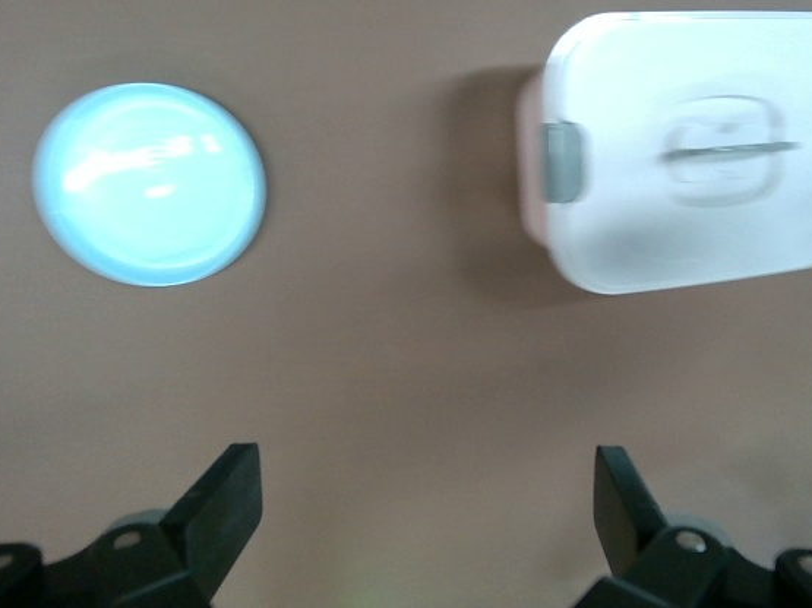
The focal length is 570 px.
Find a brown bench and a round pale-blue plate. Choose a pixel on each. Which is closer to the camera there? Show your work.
Brown bench: pixel (385, 345), depth ~ 61.4 cm
Round pale-blue plate: pixel (148, 184), depth ~ 52.3 cm
Comparison: 52.3 < 61.4
Closer: round pale-blue plate
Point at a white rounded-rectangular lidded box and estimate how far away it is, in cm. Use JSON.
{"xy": [707, 148], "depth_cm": 50.0}
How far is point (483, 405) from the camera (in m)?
0.655
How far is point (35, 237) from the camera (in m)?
0.513
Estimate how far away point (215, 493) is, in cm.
12.3
